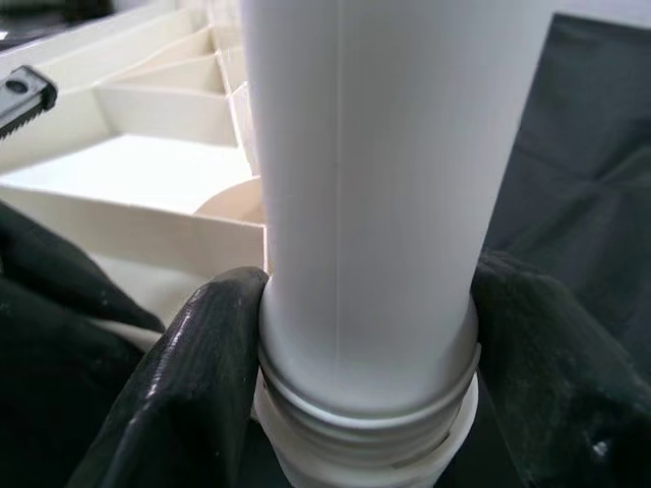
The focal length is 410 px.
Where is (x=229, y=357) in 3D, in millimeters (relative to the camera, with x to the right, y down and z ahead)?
(-15, 19, 65)

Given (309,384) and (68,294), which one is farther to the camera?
(68,294)

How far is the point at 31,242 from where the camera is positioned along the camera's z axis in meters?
0.110

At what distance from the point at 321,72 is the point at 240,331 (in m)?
0.044

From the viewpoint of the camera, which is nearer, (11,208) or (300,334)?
(300,334)

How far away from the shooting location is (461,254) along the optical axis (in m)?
0.065

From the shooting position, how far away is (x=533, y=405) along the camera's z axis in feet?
0.207

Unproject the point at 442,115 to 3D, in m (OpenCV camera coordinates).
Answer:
(0.015, -0.016, 0.053)

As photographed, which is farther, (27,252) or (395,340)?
(27,252)

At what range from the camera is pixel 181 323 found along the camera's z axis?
6.8cm

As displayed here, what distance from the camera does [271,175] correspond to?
0.063 meters

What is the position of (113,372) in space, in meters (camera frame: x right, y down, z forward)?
(-0.057, 0.036, 0.110)

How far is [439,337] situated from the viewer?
0.235 ft

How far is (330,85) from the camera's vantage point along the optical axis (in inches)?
2.06

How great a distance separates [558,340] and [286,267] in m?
0.043

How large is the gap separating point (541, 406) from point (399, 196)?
38 mm

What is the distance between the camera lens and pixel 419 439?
78 mm

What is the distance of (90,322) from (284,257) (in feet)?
0.240

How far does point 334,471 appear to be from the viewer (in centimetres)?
8.0

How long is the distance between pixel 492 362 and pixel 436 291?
22 mm

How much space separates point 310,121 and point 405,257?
23 mm
